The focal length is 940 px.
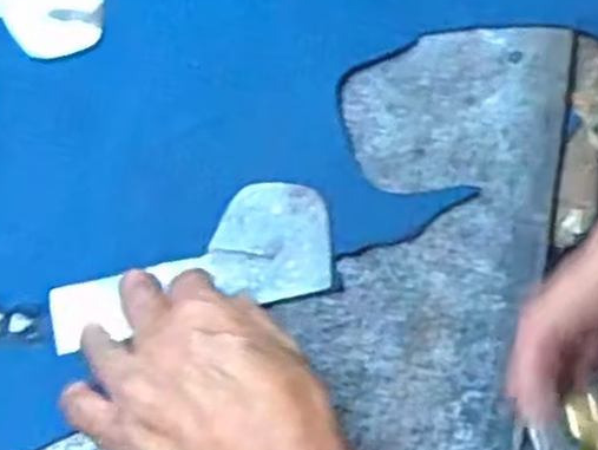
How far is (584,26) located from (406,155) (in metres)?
0.123

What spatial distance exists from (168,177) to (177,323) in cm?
12.9

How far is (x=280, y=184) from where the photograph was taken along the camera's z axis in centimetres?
48.6

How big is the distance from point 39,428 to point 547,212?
0.874 feet

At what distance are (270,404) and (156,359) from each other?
2.08 inches

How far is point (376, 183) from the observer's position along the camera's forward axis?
0.487 meters

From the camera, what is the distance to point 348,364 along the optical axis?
453 mm

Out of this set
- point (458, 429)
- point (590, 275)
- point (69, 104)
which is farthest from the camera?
point (69, 104)

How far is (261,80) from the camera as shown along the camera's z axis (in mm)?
514

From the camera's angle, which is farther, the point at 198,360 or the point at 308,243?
the point at 308,243

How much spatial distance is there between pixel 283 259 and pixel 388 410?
0.287 ft

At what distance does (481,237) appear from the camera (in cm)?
47.1

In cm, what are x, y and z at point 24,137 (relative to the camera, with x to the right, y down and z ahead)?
(-14.7, -4.7, 49.7)

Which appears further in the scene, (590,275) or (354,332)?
(354,332)

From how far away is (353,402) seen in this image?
44.6 cm

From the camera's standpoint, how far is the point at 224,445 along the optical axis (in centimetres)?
34.5

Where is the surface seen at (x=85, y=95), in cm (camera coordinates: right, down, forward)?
(-11.7, -7.1, 50.8)

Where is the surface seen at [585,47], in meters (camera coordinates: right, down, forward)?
(0.155, -0.096, 0.513)

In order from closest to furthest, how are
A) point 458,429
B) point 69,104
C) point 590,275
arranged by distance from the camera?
1. point 590,275
2. point 458,429
3. point 69,104

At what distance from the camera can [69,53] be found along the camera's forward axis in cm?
51.8

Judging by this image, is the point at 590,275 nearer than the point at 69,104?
Yes

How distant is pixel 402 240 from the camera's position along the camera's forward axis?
18.66 inches

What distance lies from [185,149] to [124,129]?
0.036m
